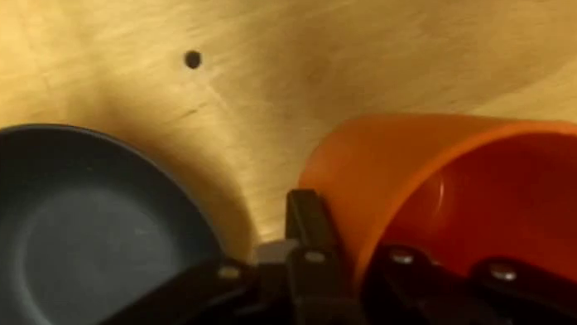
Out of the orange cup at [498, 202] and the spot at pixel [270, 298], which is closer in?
spot at pixel [270, 298]
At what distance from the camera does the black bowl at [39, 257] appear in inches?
12.7
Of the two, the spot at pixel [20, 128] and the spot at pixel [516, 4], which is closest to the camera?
spot at pixel [20, 128]
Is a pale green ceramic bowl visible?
Nope.
